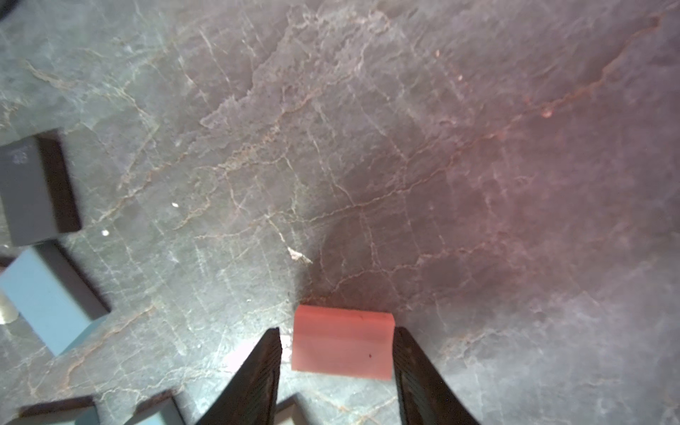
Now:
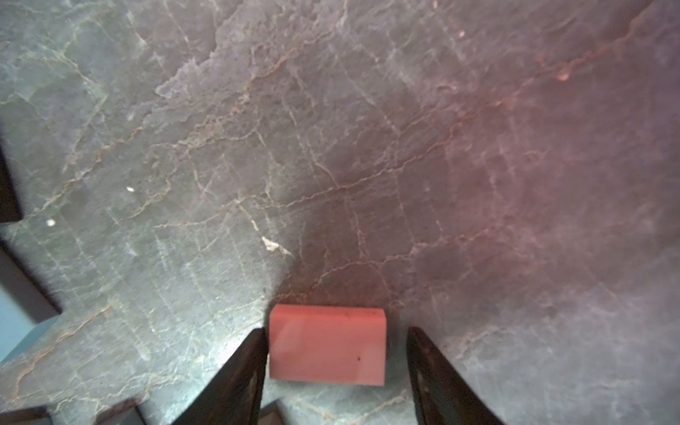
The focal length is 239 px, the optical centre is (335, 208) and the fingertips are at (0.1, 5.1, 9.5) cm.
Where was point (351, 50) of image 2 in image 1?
[367, 90]
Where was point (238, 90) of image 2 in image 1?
[270, 122]
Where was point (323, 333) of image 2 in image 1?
[341, 332]
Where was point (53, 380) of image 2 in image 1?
[99, 372]
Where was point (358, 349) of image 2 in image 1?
[369, 347]
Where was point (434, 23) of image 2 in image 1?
[436, 68]
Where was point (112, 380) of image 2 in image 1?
[152, 373]
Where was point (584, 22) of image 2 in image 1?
[563, 69]
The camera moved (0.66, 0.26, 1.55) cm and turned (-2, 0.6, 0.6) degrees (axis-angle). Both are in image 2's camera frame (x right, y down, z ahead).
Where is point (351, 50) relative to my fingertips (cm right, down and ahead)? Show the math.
Match in image 1: (367, 90)
Lens distortion: small
Without the rotation = (367, 90) rotated by (2, -0.6, -0.6) degrees = (364, 79)
Shift in y = 79 - 50 = 29 px
Pixels from centre = 79 - 208 = -129 px
Depth = (focal length × move down - pixels from centre × move ahead) / shift = (239 × 0.26 - (-129) × 1.55) / 29 = (62.14 - (-199.95)) / 29 = 262.09 / 29 = 9.0 cm
Right of the camera ≈ 0.6 cm
Down from the camera ≈ -5.6 cm
Offset = (right, down, depth) - fingertips = (0.6, -5.6, 9.0) - (0.1, 5.1, 9.5) = (0.5, -10.7, -0.5) cm
Would the fingertips close on that exact spot? no
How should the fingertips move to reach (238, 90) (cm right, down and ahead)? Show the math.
Match in image 1: (270, 122)
Lens distortion: small
Without the rotation = (270, 122) rotated by (2, -0.6, -0.6) degrees = (265, 113)
Shift in x = 265 - 238 = 27 px
Pixels from centre = 265 - 335 = -70 px
Depth = (focal length × move right - pixels from centre × move ahead) / shift = (239 × 0.66 - (-70) × 1.55) / 27 = (157.74 - (-108.5)) / 27 = 266.24 / 27 = 9.9 cm
Right of the camera ≈ -4.0 cm
Down from the camera ≈ -4.5 cm
Offset = (right, down, depth) - fingertips = (-4.0, -4.5, 9.9) - (0.1, 5.1, 9.5) = (-4.1, -9.6, 0.4) cm
Would the fingertips close on that exact spot? no
